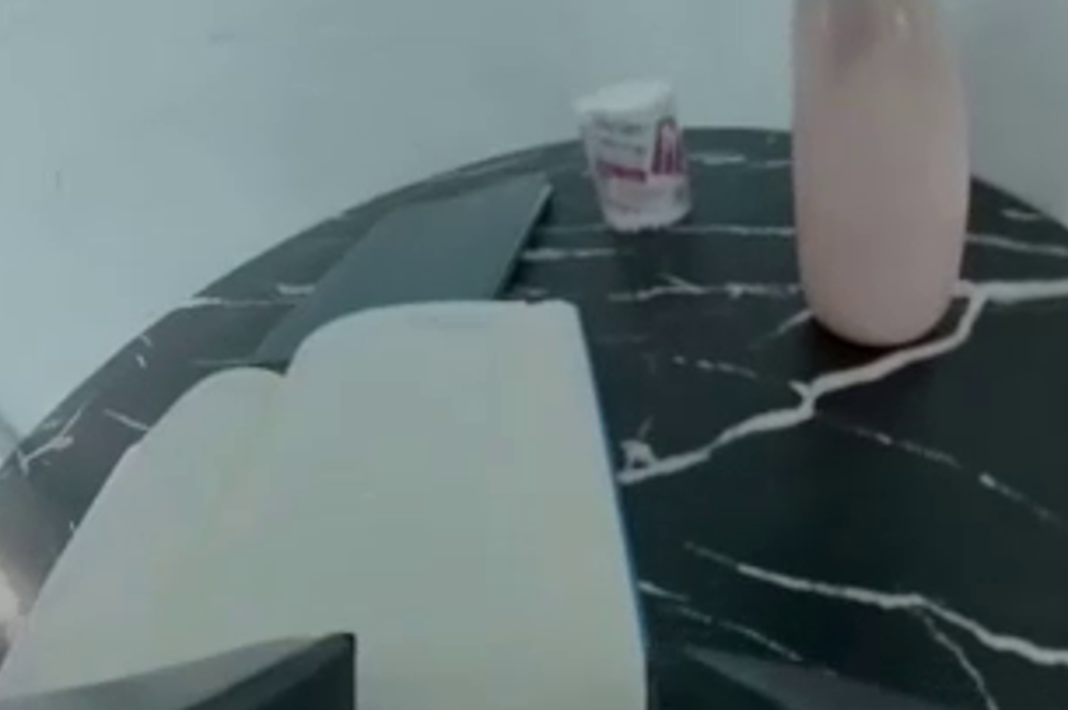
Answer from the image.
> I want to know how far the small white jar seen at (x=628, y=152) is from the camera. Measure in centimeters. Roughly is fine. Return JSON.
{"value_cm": 26}
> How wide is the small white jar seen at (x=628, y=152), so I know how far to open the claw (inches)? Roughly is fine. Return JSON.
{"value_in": 2}
